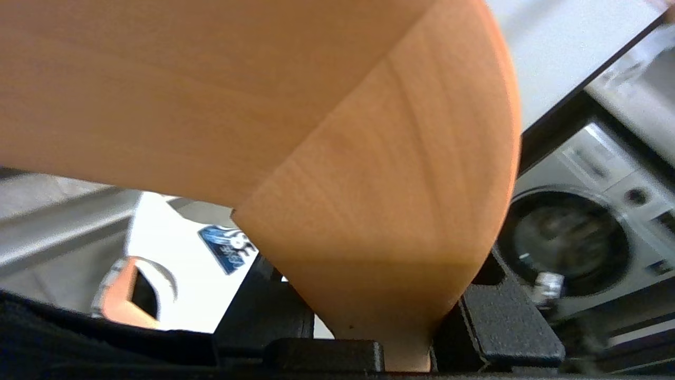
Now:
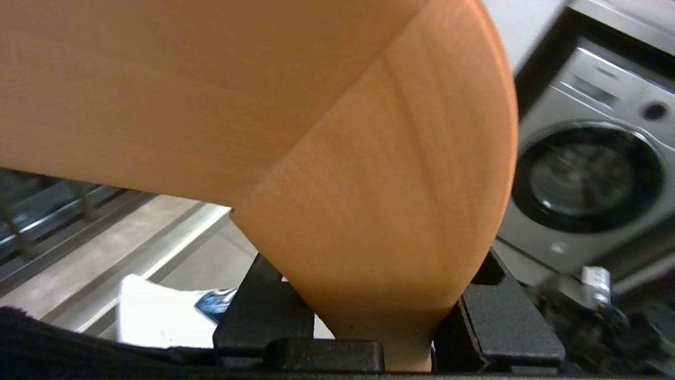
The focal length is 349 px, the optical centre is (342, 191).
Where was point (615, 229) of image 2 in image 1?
[579, 298]
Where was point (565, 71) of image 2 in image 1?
[568, 145]
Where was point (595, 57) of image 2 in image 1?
[596, 138]
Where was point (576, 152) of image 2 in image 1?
[560, 216]
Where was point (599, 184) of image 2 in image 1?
[575, 252]
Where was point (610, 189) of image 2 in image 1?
[585, 258]
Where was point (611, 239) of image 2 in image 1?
[574, 307]
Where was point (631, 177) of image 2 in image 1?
[603, 252]
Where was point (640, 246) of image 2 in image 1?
[598, 320]
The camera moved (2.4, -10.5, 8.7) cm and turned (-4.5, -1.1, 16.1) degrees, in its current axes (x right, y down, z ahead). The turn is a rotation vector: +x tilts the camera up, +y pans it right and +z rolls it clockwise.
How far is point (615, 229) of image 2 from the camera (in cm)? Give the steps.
Same point in image 1: (579, 298)
Lens distortion: small
Without the rotation = (579, 298) rotated by (4.5, 1.1, -16.1) degrees = (602, 200)
Disparity in y = 200 - 229 = -29 px
Pixels from centre = 200 - 191 = 9 px
Depth = (focal length × move down - pixels from centre × move ahead) / disparity = (349 × (-10.5) - 9 × 8.7) / (-29) = (-3664.5 - 78.3) / (-29) = -3742.8 / (-29) = 129.1 cm
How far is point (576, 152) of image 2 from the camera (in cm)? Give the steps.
Same point in image 1: (560, 216)
Lens distortion: small
Without the rotation = (560, 216) rotated by (4.5, 1.1, -16.1) degrees = (565, 126)
Disparity in y = 126 - 152 = -26 px
Pixels from centre = 126 - 191 = -65 px
Depth = (focal length × move down - pixels from centre × move ahead) / disparity = (349 × (-10.5) - (-65) × 8.7) / (-26) = (-3664.5 - (-565.5)) / (-26) = -3099 / (-26) = 119.2 cm
